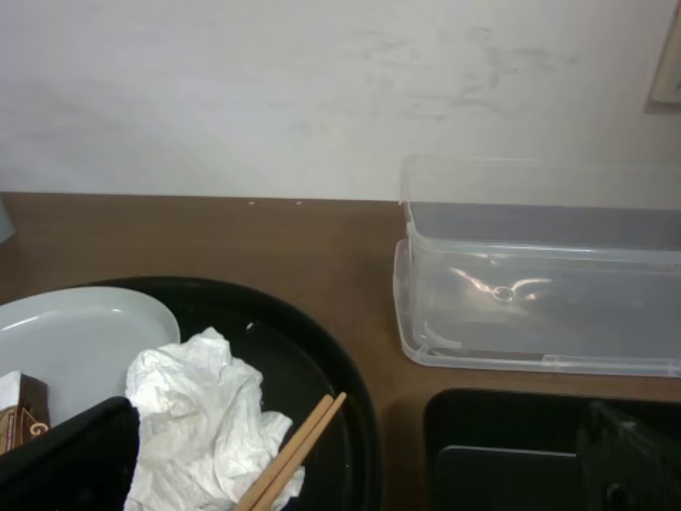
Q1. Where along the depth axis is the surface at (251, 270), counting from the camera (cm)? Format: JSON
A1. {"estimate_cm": 47.0}

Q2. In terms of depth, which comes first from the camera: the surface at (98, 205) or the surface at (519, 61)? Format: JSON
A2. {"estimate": "surface at (519, 61)"}

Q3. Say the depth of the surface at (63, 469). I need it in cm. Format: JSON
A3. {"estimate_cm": 7.4}

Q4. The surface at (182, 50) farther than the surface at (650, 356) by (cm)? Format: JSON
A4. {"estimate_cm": 21.1}

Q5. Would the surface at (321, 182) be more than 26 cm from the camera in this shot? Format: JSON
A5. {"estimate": true}

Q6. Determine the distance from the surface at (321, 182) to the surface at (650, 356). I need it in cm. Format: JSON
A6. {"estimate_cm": 42.2}

